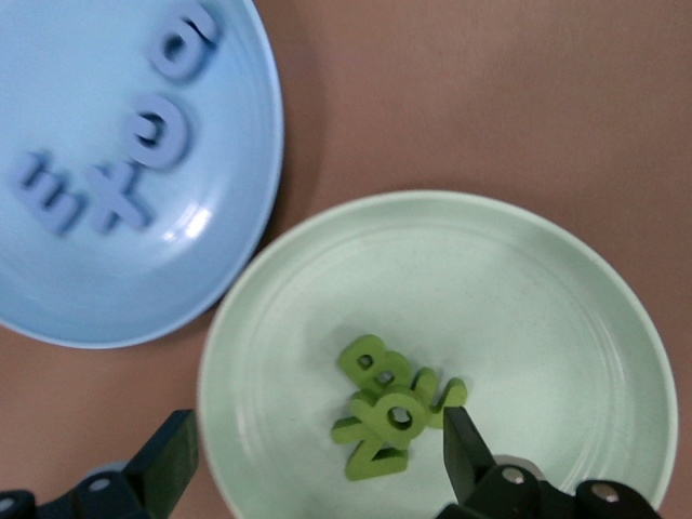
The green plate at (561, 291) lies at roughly 18cm from the camera.
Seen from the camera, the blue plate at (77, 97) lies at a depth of 20cm.
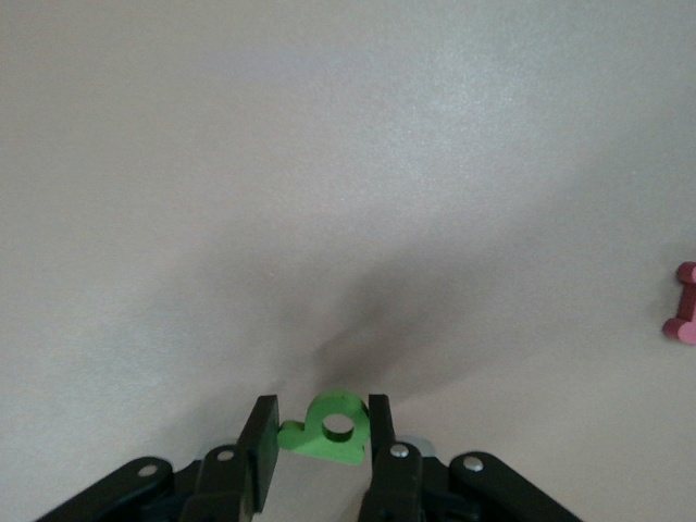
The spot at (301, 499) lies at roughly 18cm from the camera.
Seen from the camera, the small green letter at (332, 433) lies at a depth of 16cm.
